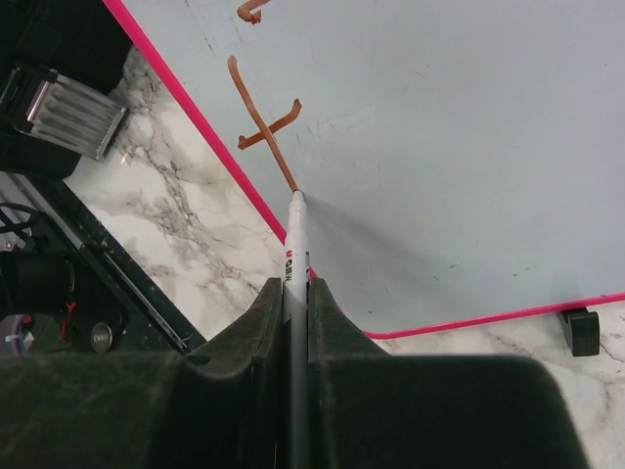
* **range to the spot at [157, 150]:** 38.7 centimetres
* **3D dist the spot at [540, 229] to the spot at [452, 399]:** 17.6 centimetres
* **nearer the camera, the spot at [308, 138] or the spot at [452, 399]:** the spot at [452, 399]
